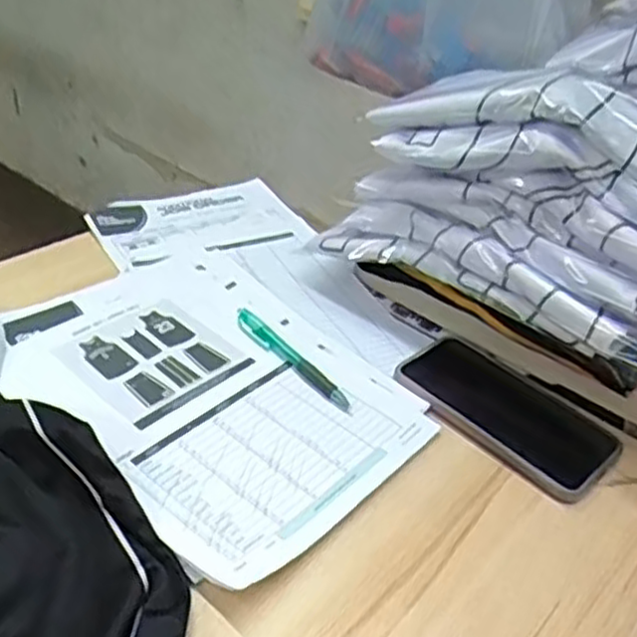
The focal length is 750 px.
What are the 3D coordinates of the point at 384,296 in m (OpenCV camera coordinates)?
(0.062, -0.021, 0.696)

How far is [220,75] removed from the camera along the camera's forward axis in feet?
5.643

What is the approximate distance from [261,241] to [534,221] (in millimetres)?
284

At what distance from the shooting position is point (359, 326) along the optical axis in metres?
0.654

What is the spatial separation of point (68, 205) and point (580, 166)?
2174mm

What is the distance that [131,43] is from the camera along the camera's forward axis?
6.162 ft

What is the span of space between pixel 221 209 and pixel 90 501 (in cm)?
41.7

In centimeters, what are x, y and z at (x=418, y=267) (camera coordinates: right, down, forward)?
(8.3, -4.2, 61.8)

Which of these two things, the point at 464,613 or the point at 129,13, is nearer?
the point at 464,613

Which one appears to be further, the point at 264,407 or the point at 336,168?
the point at 336,168

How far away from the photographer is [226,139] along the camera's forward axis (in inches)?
72.26

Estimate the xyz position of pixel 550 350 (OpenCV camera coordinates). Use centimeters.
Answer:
(17.6, 2.4, 57.0)

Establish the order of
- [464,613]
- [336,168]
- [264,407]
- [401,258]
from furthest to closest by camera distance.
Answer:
[336,168] → [401,258] → [264,407] → [464,613]

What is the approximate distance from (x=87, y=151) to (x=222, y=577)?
208.2cm

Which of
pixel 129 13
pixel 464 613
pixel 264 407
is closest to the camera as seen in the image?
pixel 464 613

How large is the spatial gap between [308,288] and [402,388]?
159 millimetres

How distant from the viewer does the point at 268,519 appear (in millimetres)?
470

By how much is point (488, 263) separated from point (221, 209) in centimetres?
34.1

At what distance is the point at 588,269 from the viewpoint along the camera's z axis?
525mm

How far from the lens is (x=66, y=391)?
0.541 meters

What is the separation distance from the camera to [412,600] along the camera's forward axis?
0.447 m

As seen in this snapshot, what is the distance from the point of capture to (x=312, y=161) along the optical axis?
59.50 inches

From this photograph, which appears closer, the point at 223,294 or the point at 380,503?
the point at 380,503
